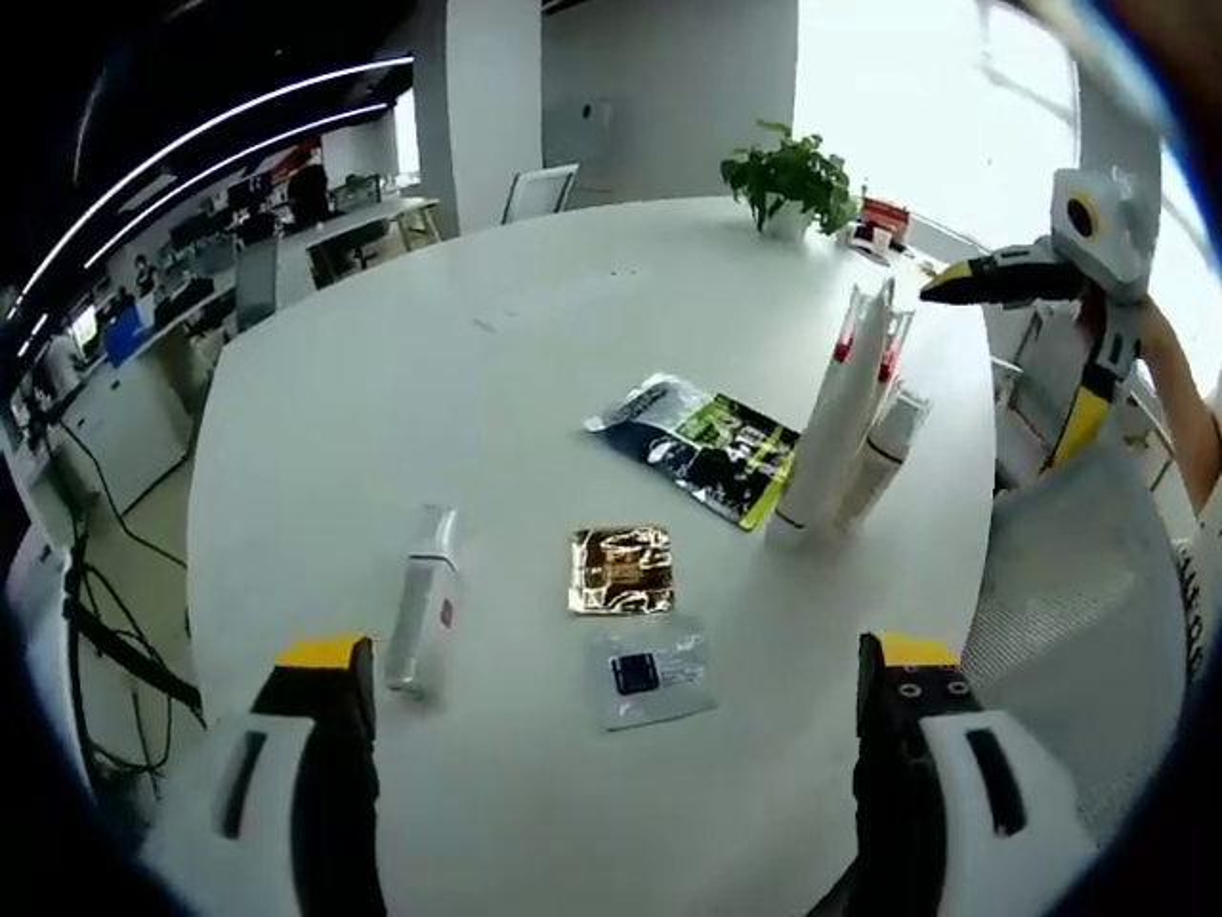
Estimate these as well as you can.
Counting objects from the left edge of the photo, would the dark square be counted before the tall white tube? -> Yes
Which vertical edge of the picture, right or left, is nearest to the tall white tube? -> Right
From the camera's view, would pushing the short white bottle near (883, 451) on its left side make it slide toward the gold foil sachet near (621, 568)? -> No
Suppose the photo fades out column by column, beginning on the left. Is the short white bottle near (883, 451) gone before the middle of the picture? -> No
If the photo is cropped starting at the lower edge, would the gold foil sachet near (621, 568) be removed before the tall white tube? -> Yes
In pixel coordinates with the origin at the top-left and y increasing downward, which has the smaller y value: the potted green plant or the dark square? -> The potted green plant
